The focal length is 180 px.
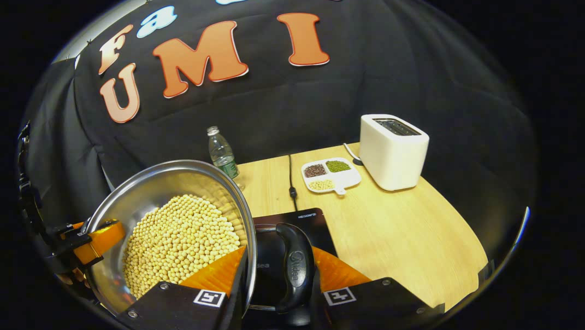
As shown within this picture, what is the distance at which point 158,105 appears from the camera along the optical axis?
0.535 m

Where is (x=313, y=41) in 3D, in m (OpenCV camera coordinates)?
(0.093, -0.506, 0.474)

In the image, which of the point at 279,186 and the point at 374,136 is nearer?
the point at 374,136

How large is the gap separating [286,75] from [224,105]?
268mm

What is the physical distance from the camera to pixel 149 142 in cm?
62.3

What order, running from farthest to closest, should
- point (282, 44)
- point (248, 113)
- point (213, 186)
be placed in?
point (248, 113)
point (282, 44)
point (213, 186)

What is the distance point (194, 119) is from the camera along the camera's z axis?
60.3 cm

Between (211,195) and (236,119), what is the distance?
0.515 metres

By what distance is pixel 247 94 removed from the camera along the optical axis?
0.579m

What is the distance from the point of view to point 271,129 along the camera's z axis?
2.210 feet

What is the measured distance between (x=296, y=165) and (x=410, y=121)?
614mm

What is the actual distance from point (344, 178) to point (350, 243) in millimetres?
209

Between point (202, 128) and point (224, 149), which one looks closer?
point (224, 149)

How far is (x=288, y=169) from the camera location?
1.886 feet

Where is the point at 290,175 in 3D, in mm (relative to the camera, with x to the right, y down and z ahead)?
(-6, 37, 520)

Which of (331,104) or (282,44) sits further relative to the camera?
(331,104)

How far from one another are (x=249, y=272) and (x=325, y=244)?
19.0 centimetres

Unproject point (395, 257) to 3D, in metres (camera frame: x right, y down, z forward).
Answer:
(0.190, 0.180, 0.226)

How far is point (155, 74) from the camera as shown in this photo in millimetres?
441

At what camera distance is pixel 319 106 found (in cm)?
64.1

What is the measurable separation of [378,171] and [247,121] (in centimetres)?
50.6

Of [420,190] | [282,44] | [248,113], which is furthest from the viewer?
[248,113]

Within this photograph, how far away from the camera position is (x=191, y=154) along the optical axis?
689mm
